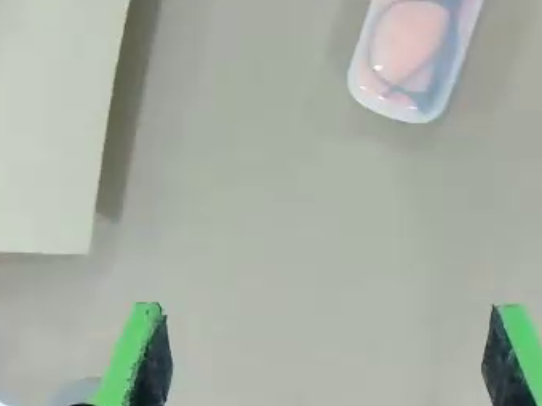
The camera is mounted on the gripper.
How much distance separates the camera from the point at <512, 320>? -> I'd say 120 millimetres.
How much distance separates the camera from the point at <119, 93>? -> I'd say 361 millimetres.
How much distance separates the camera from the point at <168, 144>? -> I'd say 369 millimetres.
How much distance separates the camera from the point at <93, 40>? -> I'd say 312 millimetres.
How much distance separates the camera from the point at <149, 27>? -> I'd say 347 millimetres.
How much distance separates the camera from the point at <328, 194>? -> I'd say 367 millimetres.
